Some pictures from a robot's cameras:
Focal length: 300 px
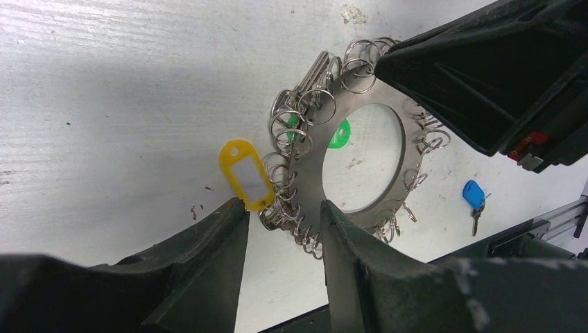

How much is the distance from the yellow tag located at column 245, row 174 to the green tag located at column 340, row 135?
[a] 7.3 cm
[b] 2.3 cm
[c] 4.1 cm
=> [a]
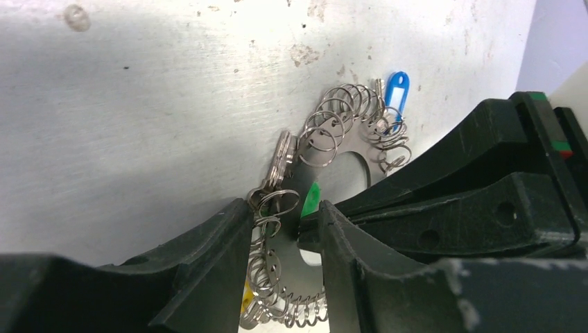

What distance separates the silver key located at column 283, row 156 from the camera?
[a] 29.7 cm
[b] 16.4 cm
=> [b]
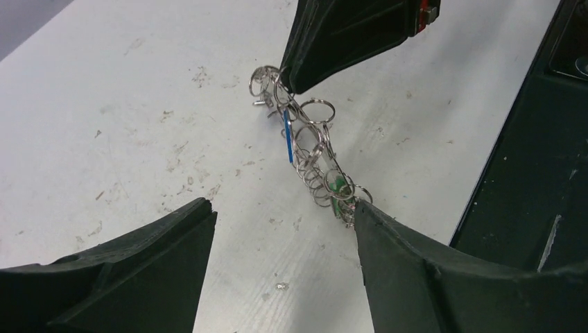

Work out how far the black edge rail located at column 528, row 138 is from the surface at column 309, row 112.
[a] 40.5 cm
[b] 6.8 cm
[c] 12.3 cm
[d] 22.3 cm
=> [d]
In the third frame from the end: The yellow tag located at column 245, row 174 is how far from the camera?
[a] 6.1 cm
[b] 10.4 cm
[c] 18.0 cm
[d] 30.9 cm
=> [c]
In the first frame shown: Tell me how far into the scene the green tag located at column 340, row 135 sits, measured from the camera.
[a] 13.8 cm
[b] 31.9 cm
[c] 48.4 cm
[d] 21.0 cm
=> [d]
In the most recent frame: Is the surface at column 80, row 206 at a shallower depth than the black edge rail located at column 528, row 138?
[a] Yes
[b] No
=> [b]
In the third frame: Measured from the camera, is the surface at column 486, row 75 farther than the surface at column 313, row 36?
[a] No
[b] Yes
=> [b]
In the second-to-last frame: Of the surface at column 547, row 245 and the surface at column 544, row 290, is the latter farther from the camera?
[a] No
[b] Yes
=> [a]
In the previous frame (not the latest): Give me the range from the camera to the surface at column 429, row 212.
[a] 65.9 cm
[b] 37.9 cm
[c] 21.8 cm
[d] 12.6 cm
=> [d]
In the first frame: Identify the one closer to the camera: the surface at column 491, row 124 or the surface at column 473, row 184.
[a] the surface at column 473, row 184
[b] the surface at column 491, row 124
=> [b]
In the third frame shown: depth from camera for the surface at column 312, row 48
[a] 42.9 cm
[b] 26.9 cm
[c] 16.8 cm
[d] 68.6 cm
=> [c]
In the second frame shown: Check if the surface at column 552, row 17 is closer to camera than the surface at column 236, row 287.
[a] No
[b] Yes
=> [a]
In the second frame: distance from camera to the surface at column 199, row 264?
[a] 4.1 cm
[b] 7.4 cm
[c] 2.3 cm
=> [b]
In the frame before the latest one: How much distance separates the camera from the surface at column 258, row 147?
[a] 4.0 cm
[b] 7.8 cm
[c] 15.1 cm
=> [c]
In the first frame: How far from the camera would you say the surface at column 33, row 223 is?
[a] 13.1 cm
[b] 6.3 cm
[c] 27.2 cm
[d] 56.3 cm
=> [a]
